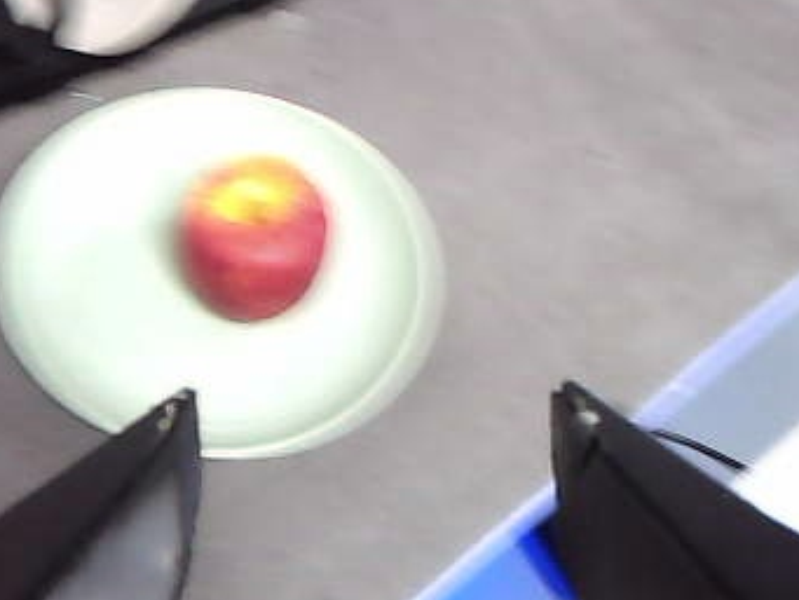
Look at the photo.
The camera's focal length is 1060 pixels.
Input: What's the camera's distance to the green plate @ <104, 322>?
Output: 48.6cm
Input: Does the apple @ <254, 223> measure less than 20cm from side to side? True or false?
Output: True
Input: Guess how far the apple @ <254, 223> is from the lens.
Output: 47.2cm
